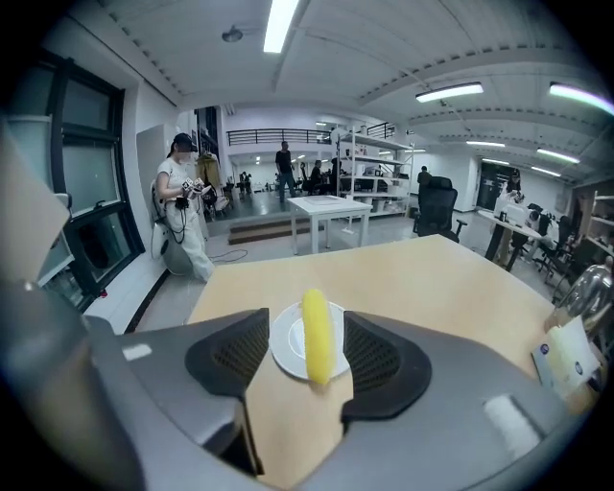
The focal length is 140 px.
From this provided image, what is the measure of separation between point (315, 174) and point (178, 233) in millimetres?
3732

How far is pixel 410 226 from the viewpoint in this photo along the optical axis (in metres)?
2.901

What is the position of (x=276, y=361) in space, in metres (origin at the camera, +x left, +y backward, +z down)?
(0.049, -0.184, 0.189)

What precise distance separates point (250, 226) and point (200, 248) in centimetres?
140.9

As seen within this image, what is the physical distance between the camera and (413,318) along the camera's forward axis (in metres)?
0.235

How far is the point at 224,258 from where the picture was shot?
1.910 meters

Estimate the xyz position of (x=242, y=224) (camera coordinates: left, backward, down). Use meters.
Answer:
(1.318, -2.749, -0.297)

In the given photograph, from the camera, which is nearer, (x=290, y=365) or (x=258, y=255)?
(x=290, y=365)

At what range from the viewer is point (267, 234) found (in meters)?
2.405

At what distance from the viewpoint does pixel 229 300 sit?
0.302 m

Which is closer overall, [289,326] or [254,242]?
[289,326]

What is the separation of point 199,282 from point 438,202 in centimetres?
314.6

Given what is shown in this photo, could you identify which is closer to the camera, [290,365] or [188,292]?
[290,365]

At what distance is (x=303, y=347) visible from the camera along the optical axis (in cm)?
19.9

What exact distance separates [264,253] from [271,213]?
1.265 meters

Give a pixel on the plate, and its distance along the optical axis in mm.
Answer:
(286, 344), 202 mm

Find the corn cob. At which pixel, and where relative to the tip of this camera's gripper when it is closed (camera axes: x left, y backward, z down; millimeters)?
(317, 337), offset (-20, -77, 86)

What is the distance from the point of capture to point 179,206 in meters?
1.114

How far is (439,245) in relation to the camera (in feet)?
1.629
